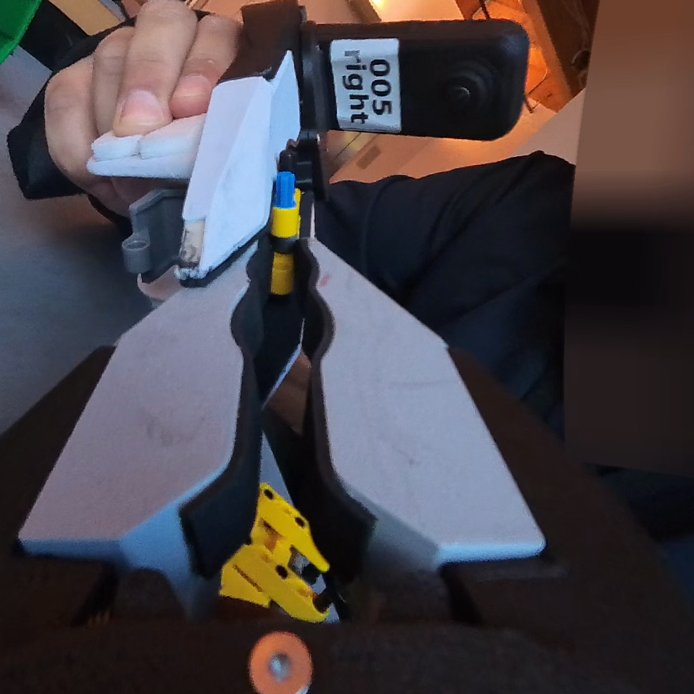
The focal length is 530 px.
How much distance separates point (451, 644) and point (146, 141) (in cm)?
13.1

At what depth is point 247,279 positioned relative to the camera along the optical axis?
10.9cm

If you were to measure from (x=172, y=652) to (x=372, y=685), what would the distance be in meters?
0.019

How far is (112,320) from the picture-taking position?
0.259 m

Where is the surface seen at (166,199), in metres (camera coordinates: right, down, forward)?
(-0.052, -0.043, 0.143)

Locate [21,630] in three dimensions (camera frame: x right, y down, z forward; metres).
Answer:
(-0.035, 0.029, 0.055)

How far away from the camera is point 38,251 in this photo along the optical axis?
24.5 centimetres

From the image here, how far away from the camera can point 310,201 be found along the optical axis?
0.189 meters

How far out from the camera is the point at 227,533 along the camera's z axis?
7.4cm

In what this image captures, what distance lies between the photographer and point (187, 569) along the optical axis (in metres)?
0.072

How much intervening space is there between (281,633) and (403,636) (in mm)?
12

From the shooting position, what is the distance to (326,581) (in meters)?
0.224

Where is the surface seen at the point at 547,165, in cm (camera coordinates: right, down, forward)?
(15.9, -15.2, 44.5)

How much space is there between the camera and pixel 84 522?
0.065 meters

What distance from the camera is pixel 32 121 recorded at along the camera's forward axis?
0.205 m
